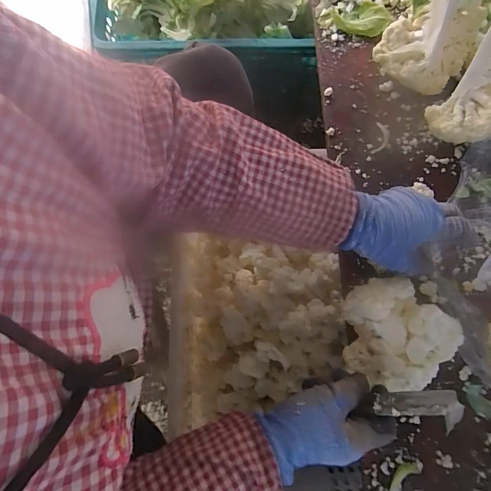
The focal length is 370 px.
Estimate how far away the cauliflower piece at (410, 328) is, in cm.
40.0
